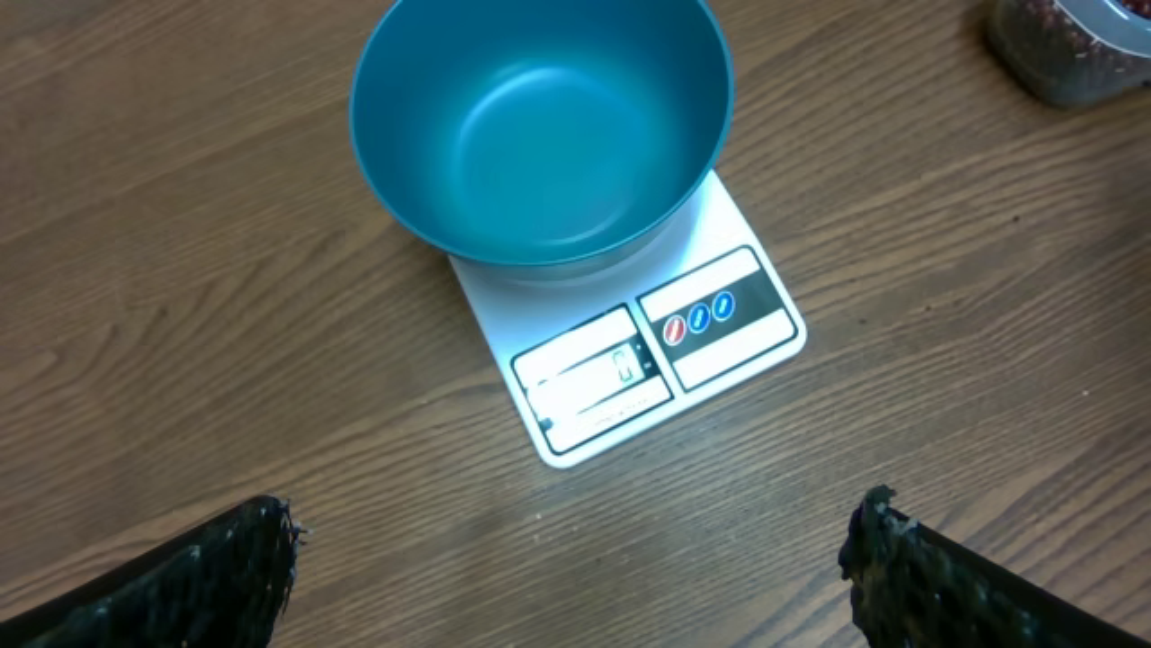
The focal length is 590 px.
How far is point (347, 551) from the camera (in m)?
0.30
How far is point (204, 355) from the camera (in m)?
0.34
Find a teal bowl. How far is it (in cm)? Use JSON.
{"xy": [542, 107], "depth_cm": 31.8}
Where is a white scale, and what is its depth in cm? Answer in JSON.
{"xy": [621, 342], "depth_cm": 30.1}
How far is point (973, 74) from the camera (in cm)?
35.3
